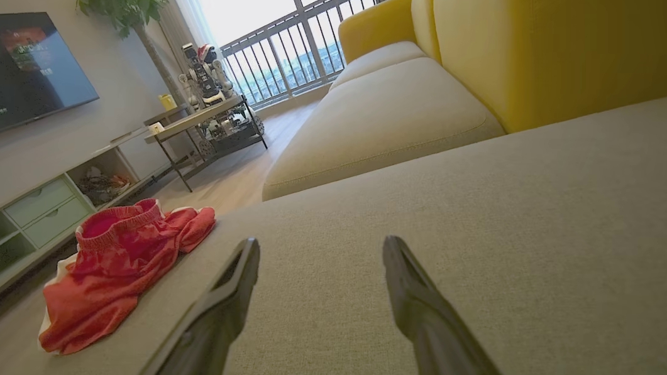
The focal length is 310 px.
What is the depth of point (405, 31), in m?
2.504
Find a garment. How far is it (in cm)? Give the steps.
Location: (132, 239)
Endpoints: (77, 229), (142, 293)
Size in pixels = √((142 - 77)² + (293 - 229)²) = 91 px
Physical size ≈ 12.5 cm
Distance from the camera = focal length × physical size / size in pixels = 310 × 12.5 / 91 = 42.6 cm
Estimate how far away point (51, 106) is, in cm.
238.9
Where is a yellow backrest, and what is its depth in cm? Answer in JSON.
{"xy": [571, 44], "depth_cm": 47.0}
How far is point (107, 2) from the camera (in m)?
2.881
